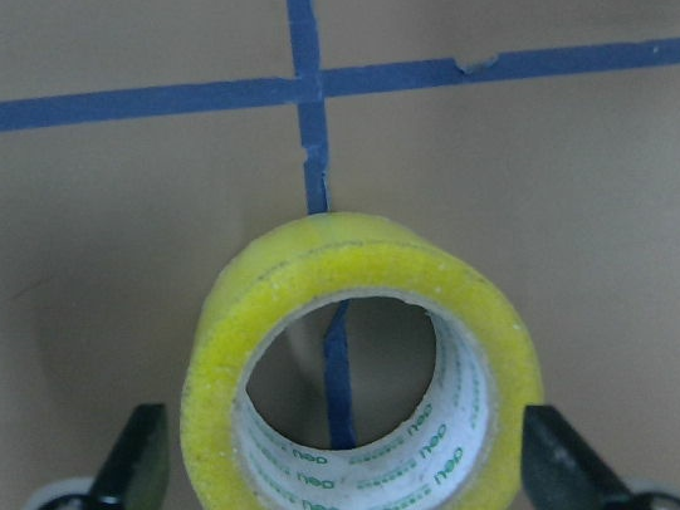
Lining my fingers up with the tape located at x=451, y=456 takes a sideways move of 0.041 metres right.
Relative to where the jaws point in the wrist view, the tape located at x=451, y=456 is 0.030 metres down.
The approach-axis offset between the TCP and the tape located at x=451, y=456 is 0.035 metres.
